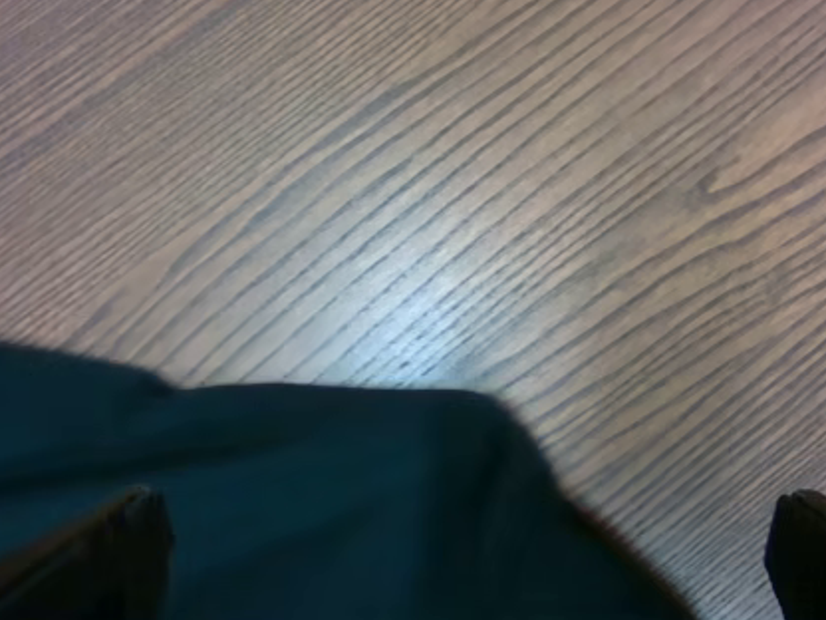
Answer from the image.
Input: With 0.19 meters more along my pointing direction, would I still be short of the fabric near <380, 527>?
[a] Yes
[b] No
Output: b
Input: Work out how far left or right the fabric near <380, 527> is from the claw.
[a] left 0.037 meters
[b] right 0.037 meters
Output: a
